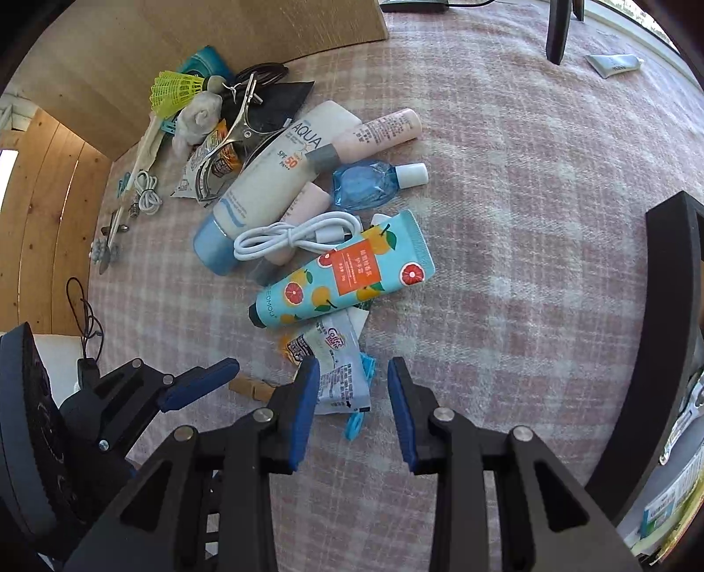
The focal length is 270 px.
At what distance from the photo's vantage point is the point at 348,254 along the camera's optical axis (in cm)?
13.8

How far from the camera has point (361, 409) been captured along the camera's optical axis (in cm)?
12.4

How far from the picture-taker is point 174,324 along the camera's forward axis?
0.710ft

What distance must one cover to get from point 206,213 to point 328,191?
12.5 centimetres

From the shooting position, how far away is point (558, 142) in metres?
0.117

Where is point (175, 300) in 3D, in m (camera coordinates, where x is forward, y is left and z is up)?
(0.217, 0.168, -0.006)

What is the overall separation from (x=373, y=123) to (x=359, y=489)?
0.233 meters

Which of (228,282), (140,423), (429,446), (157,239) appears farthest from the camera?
(157,239)

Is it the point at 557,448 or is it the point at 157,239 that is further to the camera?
the point at 157,239

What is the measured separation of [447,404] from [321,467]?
0.324 ft

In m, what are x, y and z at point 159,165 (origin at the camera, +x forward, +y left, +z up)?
(0.252, 0.248, 0.163)

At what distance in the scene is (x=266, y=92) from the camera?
177 millimetres

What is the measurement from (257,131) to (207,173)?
0.182ft

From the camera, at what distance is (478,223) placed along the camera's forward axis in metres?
0.136

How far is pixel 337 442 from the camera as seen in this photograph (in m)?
0.157

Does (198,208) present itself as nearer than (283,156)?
No

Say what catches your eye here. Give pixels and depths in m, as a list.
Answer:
- checked pink cloth (506, 220): 0.131 m
- creamer sachet (341, 373): 0.137 m

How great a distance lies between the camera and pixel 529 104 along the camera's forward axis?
0.123m
